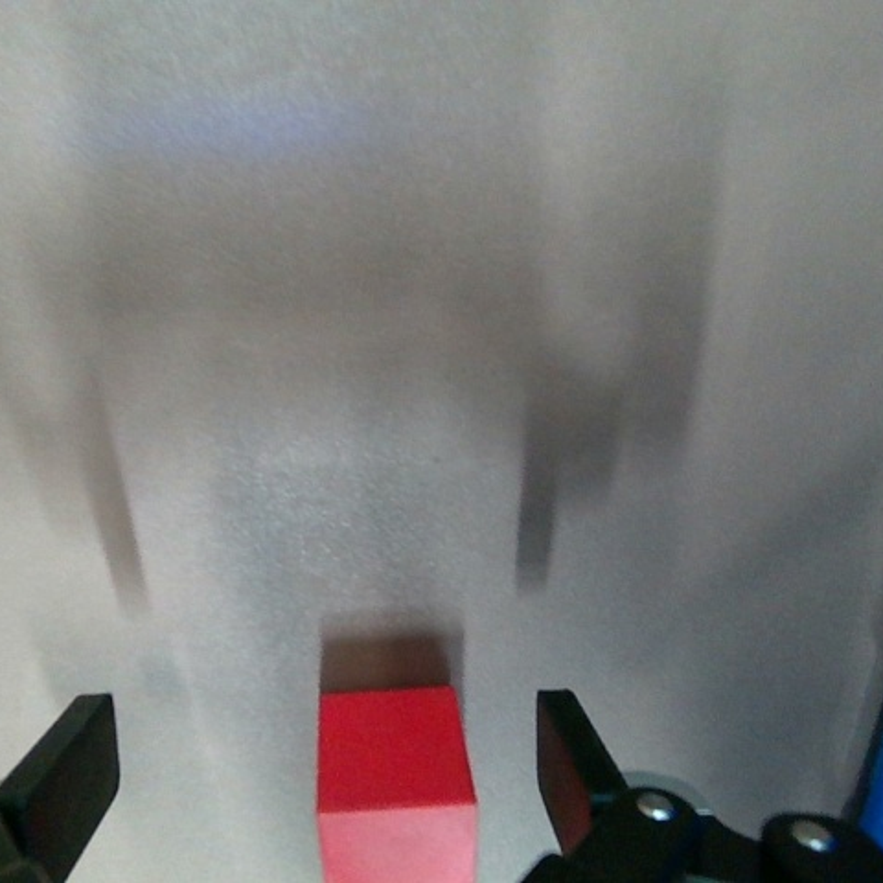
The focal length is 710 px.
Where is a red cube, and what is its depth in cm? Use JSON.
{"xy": [396, 799], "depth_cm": 14.9}
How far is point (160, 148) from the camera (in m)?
0.13
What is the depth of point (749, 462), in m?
0.16
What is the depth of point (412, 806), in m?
0.15
